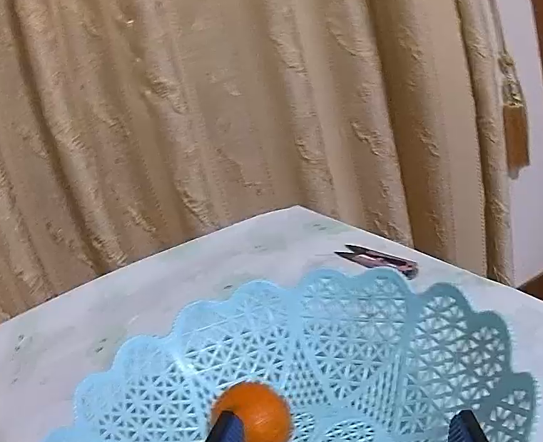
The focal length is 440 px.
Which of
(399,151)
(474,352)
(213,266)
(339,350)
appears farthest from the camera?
(399,151)

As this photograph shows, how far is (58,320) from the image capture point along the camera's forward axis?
1.466 ft

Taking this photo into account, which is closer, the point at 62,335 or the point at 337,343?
the point at 337,343

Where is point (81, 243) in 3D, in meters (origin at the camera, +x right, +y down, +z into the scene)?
(-0.338, 0.026, 0.731)

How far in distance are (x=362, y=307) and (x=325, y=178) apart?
584 millimetres

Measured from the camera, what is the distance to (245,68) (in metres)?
0.770

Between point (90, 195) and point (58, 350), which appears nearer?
point (58, 350)

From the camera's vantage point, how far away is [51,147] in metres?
0.679

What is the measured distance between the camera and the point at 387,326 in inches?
8.62

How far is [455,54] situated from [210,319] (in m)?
0.787

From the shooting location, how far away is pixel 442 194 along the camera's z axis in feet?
2.793

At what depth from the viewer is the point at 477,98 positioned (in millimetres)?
826

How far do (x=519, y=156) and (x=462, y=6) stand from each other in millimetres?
519

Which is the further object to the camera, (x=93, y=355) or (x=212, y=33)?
(x=212, y=33)

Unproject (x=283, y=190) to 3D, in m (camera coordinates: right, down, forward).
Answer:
(0.022, -0.059, 0.837)

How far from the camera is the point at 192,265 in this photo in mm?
481

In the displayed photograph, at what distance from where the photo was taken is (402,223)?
859 millimetres

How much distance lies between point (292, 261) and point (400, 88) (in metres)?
0.565

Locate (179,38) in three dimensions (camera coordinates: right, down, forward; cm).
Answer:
(-16.9, -32.6, 72.0)

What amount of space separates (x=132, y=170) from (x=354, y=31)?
18.07 inches

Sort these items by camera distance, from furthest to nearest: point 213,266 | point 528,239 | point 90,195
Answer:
point 528,239 > point 90,195 > point 213,266

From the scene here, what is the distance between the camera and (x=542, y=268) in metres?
1.287

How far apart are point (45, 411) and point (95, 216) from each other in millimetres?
379
